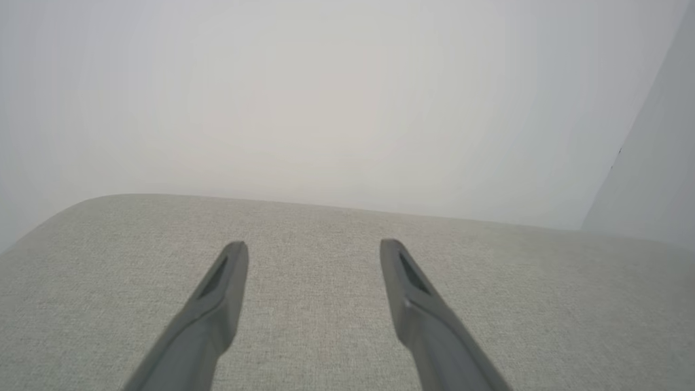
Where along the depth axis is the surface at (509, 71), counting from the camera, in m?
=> about 0.615 m
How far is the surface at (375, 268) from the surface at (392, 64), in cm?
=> about 38.9 cm
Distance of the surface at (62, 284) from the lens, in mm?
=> about 272 mm
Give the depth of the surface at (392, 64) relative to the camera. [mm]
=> about 579 mm
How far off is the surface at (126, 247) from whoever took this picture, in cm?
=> about 32.7 cm
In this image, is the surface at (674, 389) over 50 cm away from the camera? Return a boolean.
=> false
